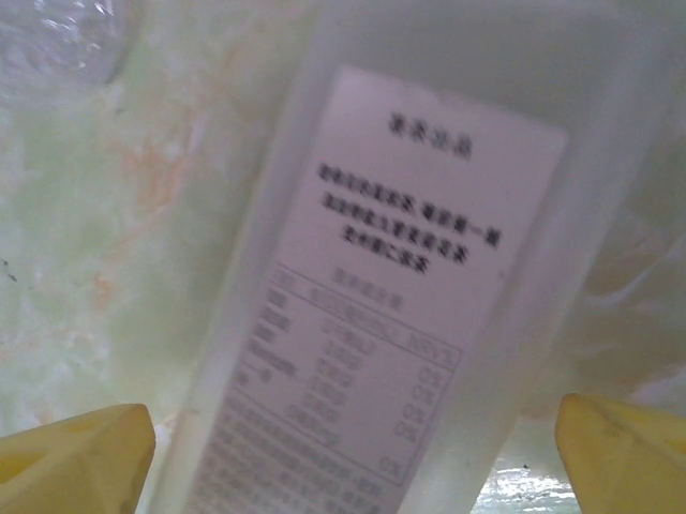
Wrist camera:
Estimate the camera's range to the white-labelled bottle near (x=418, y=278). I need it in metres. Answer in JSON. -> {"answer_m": 0.057}
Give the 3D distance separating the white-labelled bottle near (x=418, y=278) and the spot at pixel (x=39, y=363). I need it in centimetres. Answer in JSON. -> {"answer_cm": 17.8}
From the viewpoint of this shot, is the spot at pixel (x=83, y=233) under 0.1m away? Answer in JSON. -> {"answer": false}
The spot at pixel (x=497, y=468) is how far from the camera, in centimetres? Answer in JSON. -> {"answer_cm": 10.9}
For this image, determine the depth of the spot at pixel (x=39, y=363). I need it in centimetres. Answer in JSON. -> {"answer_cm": 16.7}
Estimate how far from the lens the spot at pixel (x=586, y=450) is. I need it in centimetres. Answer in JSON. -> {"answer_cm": 8.2}
